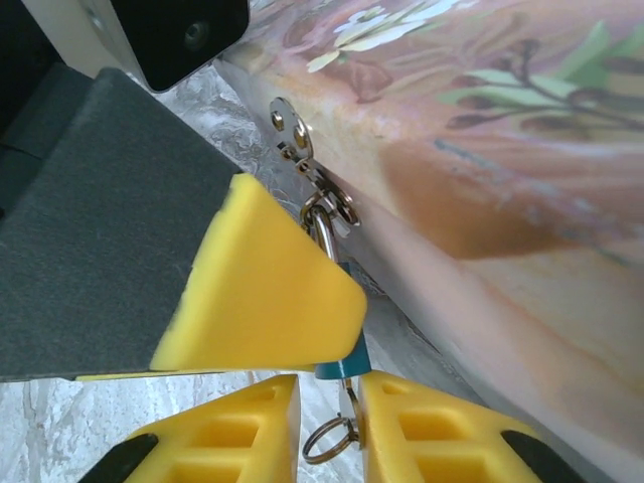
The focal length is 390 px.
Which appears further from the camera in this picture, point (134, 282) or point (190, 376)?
point (190, 376)

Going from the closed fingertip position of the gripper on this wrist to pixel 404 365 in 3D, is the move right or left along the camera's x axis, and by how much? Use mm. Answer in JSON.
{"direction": "right", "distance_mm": 33}

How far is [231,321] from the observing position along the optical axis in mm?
64

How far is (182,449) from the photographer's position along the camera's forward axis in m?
0.060

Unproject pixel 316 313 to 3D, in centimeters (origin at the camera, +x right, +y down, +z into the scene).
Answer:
(-0.1, 1.4, 7.6)

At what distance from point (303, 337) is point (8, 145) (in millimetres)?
63

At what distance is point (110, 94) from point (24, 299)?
0.123 ft

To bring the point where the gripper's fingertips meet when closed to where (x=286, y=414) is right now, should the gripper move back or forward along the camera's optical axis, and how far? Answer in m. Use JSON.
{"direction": "back", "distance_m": 0.022}

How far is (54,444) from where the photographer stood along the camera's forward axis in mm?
223

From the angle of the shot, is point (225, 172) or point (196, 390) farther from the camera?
point (196, 390)

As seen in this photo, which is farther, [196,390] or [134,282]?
[196,390]

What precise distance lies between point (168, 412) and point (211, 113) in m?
0.254

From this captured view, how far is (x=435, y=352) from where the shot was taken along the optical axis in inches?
6.38

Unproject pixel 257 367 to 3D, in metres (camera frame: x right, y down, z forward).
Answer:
(-0.011, 0.022, 0.067)

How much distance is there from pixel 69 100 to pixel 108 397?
0.206 meters

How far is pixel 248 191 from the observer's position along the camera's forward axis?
0.223 feet

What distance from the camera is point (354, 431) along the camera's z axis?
92 mm

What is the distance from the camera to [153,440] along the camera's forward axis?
63mm

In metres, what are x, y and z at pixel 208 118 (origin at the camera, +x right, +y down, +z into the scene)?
(-0.102, -0.110, 0.349)

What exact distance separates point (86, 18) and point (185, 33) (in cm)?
2.8

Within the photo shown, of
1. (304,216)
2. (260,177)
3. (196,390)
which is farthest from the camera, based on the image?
(260,177)

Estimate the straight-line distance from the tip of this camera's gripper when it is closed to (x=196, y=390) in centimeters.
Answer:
13.4

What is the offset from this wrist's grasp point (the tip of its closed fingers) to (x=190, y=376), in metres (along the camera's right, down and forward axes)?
(-0.072, 0.036, 0.115)

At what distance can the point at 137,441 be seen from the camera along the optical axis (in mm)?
63

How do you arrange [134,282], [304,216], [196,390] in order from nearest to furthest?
[134,282]
[304,216]
[196,390]

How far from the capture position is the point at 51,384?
25.1cm

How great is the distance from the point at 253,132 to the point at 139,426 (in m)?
0.214
